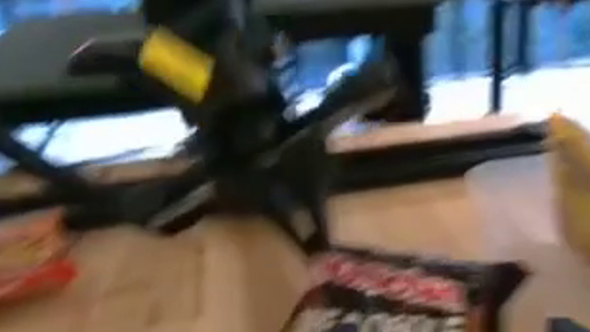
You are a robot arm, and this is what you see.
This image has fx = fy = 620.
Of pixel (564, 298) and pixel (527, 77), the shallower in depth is pixel (564, 298).
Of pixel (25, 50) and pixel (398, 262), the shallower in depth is pixel (398, 262).
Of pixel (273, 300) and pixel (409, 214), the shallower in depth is pixel (273, 300).
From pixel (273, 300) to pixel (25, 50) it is 81.6 cm.
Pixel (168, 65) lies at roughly 36.1 cm from the camera.
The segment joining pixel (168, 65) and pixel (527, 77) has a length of 382.1 cm.
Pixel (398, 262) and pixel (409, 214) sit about 27.0 cm from each other.
